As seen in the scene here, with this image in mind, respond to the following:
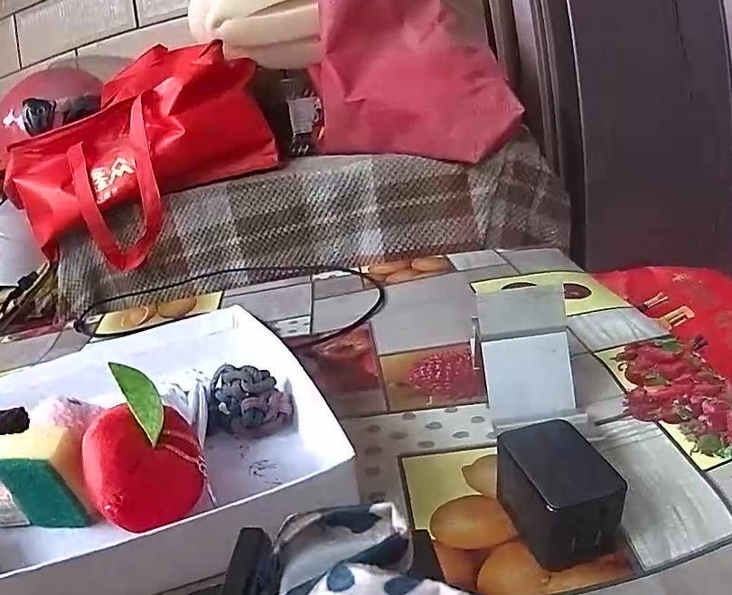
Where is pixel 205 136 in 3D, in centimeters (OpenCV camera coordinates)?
(-20.8, -22.0, 70.3)

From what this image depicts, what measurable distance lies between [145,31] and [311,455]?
3.213ft

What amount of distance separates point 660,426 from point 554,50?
2.045 ft

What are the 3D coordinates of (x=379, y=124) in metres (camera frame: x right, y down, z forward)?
(0.018, -0.224, 0.697)

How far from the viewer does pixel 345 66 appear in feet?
2.239

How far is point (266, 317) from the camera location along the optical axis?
1.820ft

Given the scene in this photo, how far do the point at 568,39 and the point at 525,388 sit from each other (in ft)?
1.906

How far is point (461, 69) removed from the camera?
656mm

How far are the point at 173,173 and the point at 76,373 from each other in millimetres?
377

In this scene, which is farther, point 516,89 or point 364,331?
point 516,89

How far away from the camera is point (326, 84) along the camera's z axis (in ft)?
2.307

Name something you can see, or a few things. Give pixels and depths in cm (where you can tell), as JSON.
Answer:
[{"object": "grey braided tie", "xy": [249, 398]}, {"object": "black box", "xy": [558, 494], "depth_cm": 21.1}, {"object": "red plush apple", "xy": [142, 467], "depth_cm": 23.9}, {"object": "metal phone stand", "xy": [526, 352], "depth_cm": 33.0}, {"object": "yellow-green sponge", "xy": [42, 467], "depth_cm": 23.3}]

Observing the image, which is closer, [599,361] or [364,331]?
[599,361]

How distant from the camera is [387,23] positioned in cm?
67.7

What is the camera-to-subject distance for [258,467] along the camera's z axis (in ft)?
1.002

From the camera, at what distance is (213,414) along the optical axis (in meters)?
0.339

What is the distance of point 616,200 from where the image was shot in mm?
715

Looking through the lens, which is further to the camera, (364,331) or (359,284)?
(359,284)
